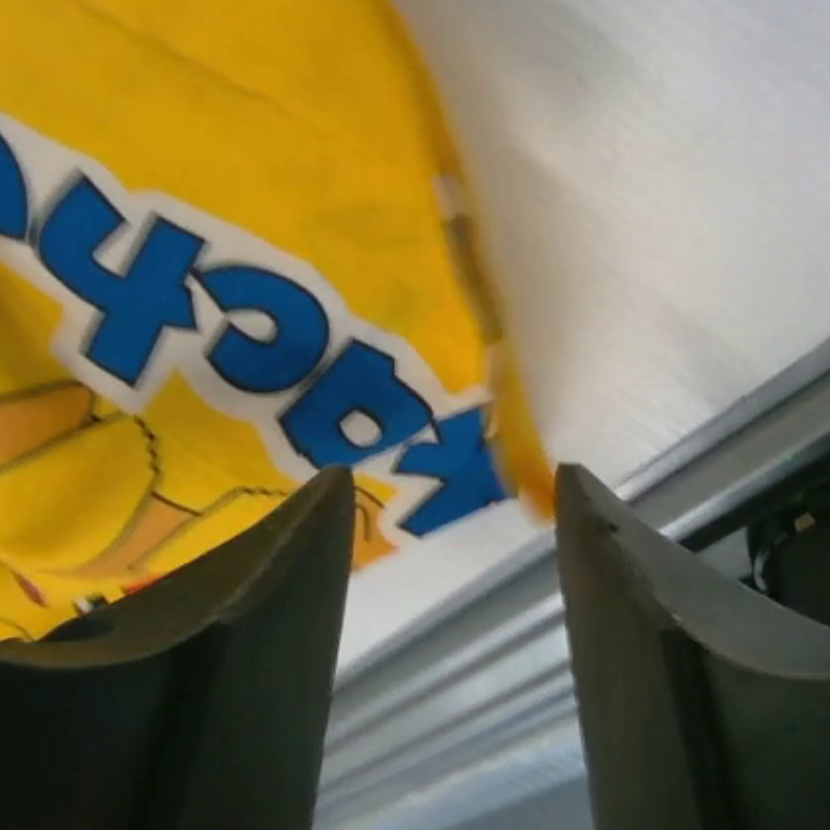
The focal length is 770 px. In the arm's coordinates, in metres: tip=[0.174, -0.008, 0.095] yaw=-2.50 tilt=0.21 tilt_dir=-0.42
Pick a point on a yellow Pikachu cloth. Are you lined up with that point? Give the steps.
Yellow Pikachu cloth: pixel (154, 187)
Where the gripper would land: (487, 243)
Offset right in the image ≈ -0.093 m
Offset up in the image ≈ 0.013 m
Image right, in the arm's axes = (cos(yaw), sin(yaw)) = (cos(-2.50), sin(-2.50)) = (-0.801, -0.598)
Image up, in the arm's axes = (-sin(yaw), cos(yaw)) = (0.598, -0.801)
Move = offset right × image right + offset up × image up = -0.093 × (-0.801, -0.598) + 0.013 × (0.598, -0.801) = (0.082, 0.045) m
Goal = tip + move = (0.174, -0.008) + (0.082, 0.045) = (0.256, 0.037) m
Distance to move = √(0.082² + 0.045²) = 0.094 m
Lined up (within 0.02 m)? 0.094 ≥ 0.02, so no
